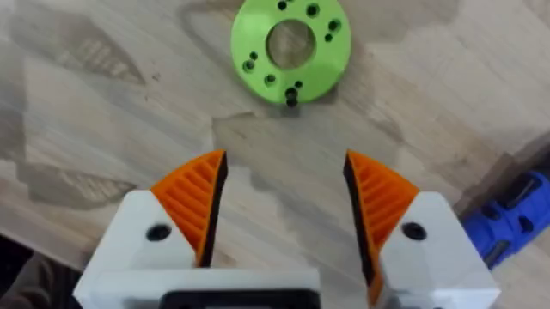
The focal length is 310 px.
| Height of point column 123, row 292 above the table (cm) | 20 |
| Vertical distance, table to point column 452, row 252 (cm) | 19 |
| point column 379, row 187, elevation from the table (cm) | 15 |
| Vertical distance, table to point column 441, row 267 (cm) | 20 |
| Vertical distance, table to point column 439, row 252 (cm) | 19 |
